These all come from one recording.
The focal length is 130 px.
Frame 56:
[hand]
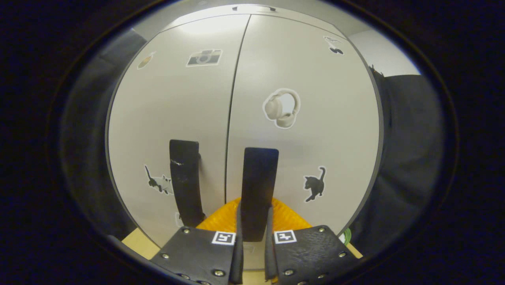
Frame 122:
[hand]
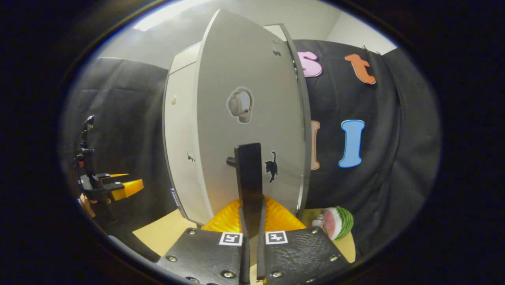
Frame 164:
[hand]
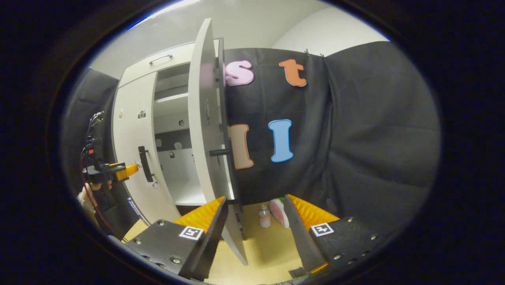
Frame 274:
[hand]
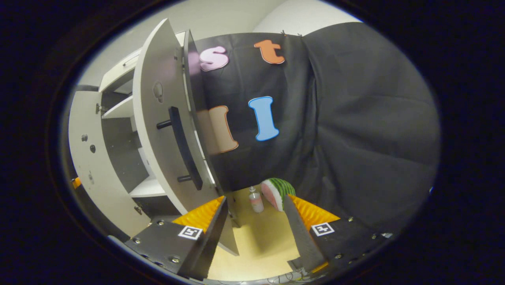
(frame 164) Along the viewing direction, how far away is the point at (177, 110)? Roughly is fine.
Somewhere near 56 centimeters.
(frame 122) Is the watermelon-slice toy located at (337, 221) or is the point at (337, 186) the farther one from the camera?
The point at (337, 186) lies farther out.
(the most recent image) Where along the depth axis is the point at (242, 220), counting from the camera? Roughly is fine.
Roughly 54 centimeters from the viewpoint.
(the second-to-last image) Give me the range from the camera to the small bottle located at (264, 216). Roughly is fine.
It's 52 centimeters away.
